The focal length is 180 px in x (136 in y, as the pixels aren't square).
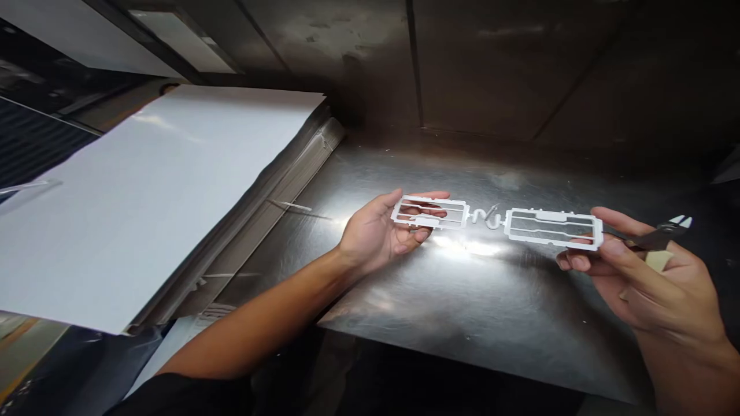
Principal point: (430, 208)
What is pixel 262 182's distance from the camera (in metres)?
0.278

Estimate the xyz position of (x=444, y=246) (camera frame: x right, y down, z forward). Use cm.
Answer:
(2.4, 8.5, 30.6)

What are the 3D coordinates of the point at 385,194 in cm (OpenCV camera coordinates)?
(-5.1, -2.0, 21.2)

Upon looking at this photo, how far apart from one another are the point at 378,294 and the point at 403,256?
0.254 ft

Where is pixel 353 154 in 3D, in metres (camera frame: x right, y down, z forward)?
(-0.175, -0.163, 0.420)

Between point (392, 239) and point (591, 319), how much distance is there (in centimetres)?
31.7

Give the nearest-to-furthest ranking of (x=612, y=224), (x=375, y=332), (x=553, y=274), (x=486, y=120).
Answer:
1. (x=612, y=224)
2. (x=375, y=332)
3. (x=553, y=274)
4. (x=486, y=120)

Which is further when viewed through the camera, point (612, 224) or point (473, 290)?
point (473, 290)

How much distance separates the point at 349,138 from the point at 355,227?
372 mm

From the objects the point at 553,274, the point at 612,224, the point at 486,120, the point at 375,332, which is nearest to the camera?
the point at 612,224

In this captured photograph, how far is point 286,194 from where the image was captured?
333 mm

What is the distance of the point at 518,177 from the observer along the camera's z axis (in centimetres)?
37.0

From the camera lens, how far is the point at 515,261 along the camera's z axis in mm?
294

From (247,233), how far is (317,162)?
207 millimetres

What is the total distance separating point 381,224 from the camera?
0.689 ft

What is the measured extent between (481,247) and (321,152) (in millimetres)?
397

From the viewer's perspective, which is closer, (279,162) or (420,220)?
(420,220)

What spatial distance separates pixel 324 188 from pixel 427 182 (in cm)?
20.9

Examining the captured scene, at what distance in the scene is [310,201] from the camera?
0.356m

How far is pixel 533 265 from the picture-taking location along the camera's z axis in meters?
0.292

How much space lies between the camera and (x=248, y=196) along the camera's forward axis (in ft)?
0.869

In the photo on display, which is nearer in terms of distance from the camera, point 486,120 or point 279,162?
point 279,162

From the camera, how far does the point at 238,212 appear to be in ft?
0.856
